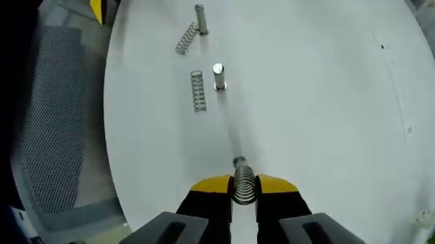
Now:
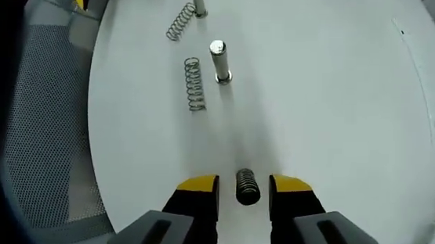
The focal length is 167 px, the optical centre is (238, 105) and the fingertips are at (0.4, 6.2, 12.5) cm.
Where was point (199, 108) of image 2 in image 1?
[202, 109]
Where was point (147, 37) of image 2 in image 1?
[158, 48]
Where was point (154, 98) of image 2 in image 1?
[165, 100]
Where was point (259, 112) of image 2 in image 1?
[247, 116]
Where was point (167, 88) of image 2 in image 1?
[176, 93]
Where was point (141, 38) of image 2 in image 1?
[152, 49]
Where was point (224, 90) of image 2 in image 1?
[221, 96]
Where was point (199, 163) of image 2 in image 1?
[199, 160]
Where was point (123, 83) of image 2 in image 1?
[137, 87]
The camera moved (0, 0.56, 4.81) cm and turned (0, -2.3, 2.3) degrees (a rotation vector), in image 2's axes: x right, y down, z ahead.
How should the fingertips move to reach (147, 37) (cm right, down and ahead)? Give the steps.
In image 1: (158, 48)
Lens distortion: too large to triangulate
Estimated depth ≈ 17.7 cm
Right of the camera ≈ -11.5 cm
Down from the camera ≈ -8.7 cm
Offset = (right, down, depth) − fingertips = (-11.5, -8.7, 17.7) − (0.4, 6.2, 12.5) = (-11.9, -14.9, 5.2) cm
Between the fingers? no
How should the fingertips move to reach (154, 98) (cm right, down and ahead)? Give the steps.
In image 1: (165, 100)
Lens distortion: small
Corrected for the turn = (165, 100) rotated by (0, 2.3, -2.3) degrees = (173, 103)
Shift in x = 173 − 154 = 19 px
Pixels from centre = 173 − 238 = -65 px
Depth = (focal length × move right − pixels from centre × move ahead) / shift = (167 × 0 − (-65) × 4.81) / 19 = (0 − (-312.65)) / 19 = 312.65 / 19 = 16.5 cm
Right of the camera ≈ -9.0 cm
Down from the camera ≈ -0.8 cm
Offset = (right, down, depth) − fingertips = (-9.0, -0.8, 16.5) − (0.4, 6.2, 12.5) = (-9.4, -7.0, 4.0) cm
Between the fingers? no
